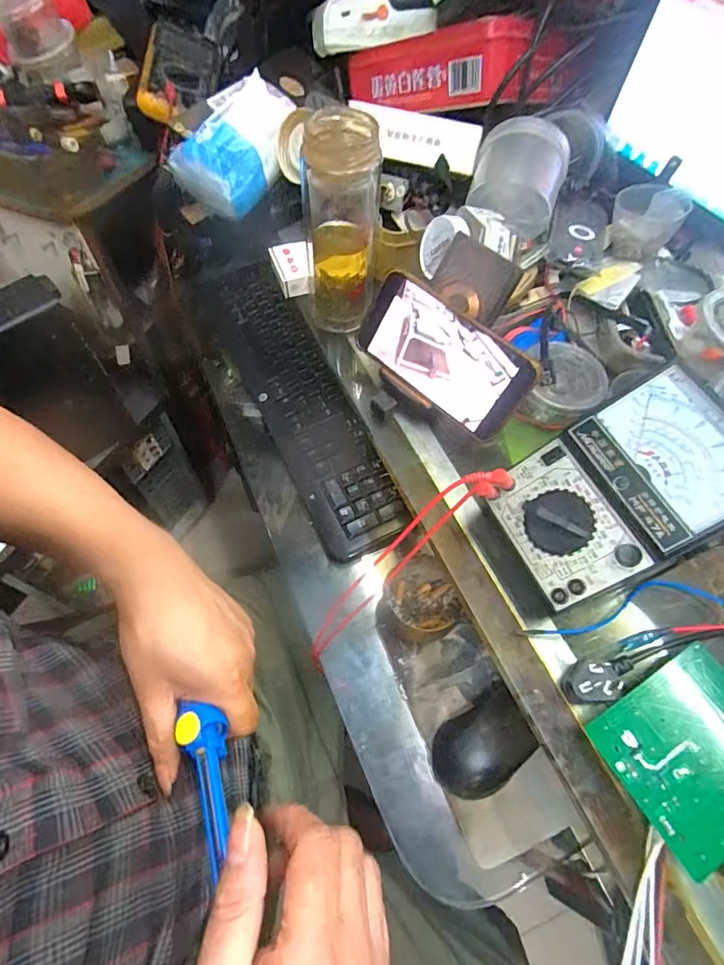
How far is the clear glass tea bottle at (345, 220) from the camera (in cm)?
42.8
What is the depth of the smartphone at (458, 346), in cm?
41.1
